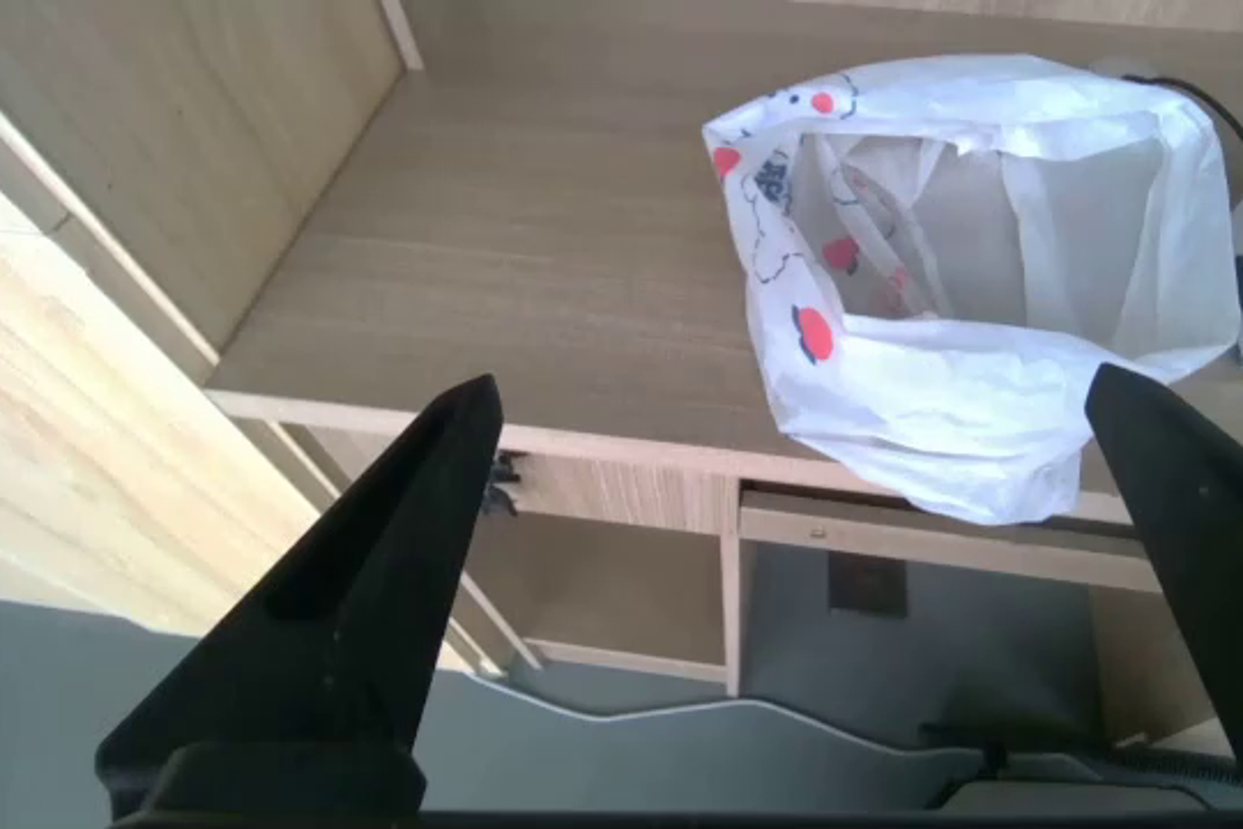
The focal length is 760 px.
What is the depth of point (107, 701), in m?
1.095
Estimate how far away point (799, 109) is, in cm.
45.9
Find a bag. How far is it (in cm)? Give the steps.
Location: (974, 300)
Opposite edges: (751, 340), (1231, 227)
Size in pixels = √((1231 − 751)² + (340 − 227)²) = 493 px
Actual size ≈ 27.9 cm
Depth = focal length × actual size ÷ size in pixels = 760 × 27.9 ÷ 493 = 43.0 cm
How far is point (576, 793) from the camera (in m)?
0.965
